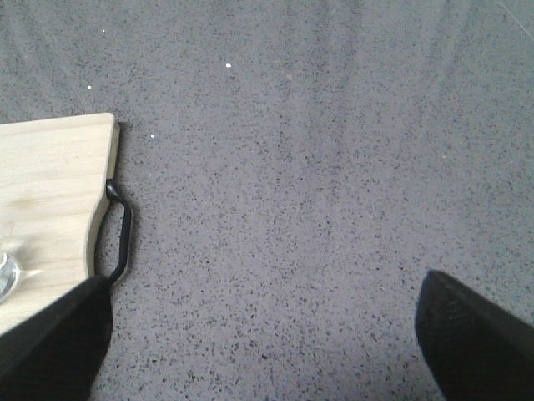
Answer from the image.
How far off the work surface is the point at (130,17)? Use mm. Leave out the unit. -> 0
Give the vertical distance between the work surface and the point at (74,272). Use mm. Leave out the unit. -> 18
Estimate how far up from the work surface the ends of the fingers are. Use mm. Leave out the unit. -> 169
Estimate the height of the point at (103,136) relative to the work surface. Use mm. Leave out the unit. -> 18
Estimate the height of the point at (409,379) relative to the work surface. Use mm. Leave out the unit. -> 0
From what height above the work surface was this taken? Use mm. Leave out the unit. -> 282
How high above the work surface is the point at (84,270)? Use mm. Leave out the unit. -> 18
